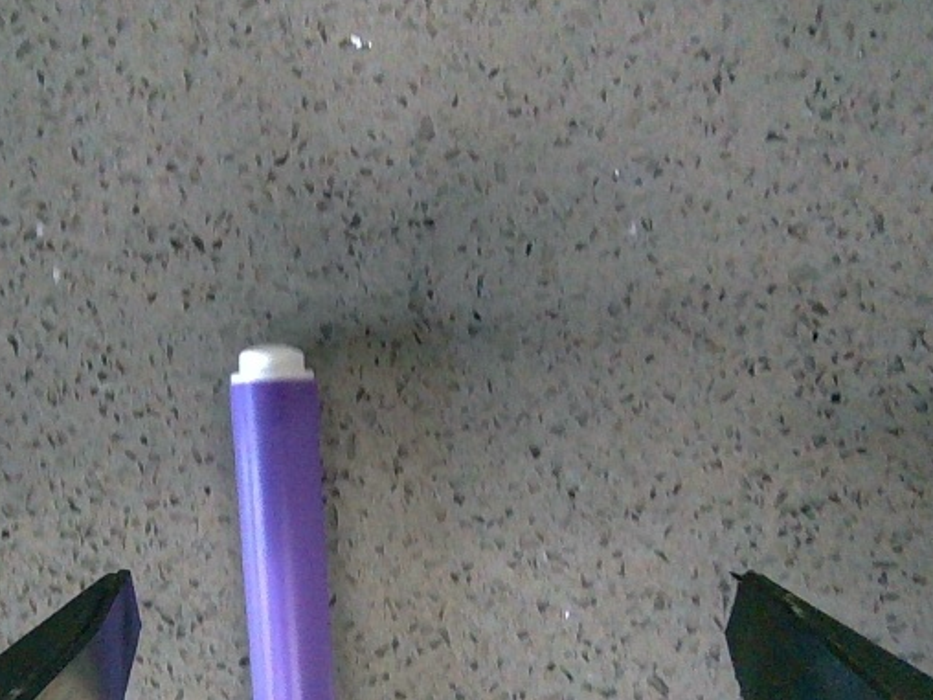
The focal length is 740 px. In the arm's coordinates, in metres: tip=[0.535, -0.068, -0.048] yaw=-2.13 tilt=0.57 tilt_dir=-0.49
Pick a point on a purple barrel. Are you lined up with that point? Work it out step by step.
Purple barrel: pixel (285, 642)
Going straight down, the gripper lands at: (411, 566)
Gap right in the picture ≈ -0.023 m
Gap up in the picture ≈ -0.012 m
Picture right, in the arm's axes = (cos(yaw), sin(yaw)) = (cos(-2.13), sin(-2.13)) = (-0.531, -0.848)
Picture up, in the arm's axes = (-sin(yaw), cos(yaw)) = (0.848, -0.531)
Move = gap right × picture right + gap up × picture up = -0.023 × (-0.531, -0.848) + (-0.012) × (0.848, -0.531) = (0.002, 0.026) m
New position = tip + move = (0.535, -0.068) + (0.002, 0.026) = (0.537, -0.042) m
Length of the move = √(0.002² + 0.026²) = 0.026 m
Lined up (within 0.02 m)? 0.026 ≥ 0.02, so no
